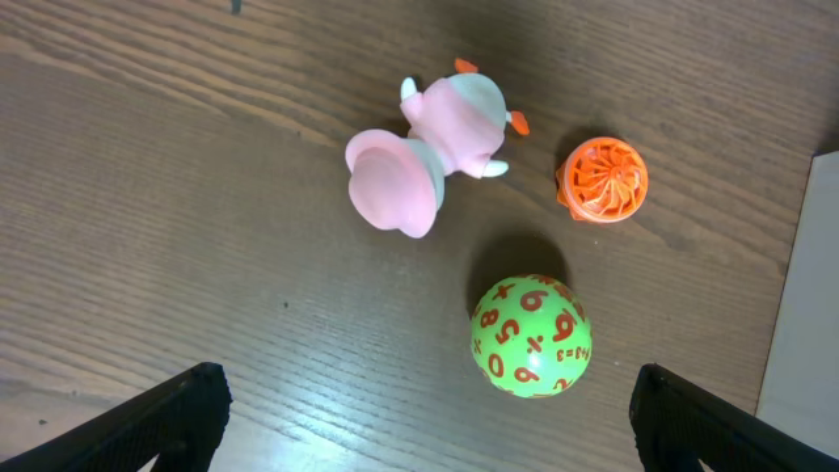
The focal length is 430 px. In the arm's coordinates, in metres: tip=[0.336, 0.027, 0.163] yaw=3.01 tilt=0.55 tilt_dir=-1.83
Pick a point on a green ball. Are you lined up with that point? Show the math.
Green ball: at (531, 325)
Going straight down, the gripper lands at: (398, 314)
Error right in the picture ~ 0.064 m
Error up in the picture ~ 0.000 m
Picture right, in the arm's axes = (cos(yaw), sin(yaw)) = (cos(3.01), sin(3.01)) = (-0.991, 0.131)
Picture up, in the arm's axes = (-sin(yaw), cos(yaw)) = (-0.131, -0.991)
Move = error right * picture right + error up * picture up = 0.064 * (-0.991, 0.131) + 0.000 * (-0.131, -0.991) = (-0.063, 0.008) m
New position = tip + move = (0.336, 0.027) + (-0.063, 0.008) = (0.273, 0.035) m
Length of the move = sqrt((-0.063)**2 + 0.008**2) = 0.064 m
Lined up (within 0.02 m)? 0.064 >= 0.02, so no
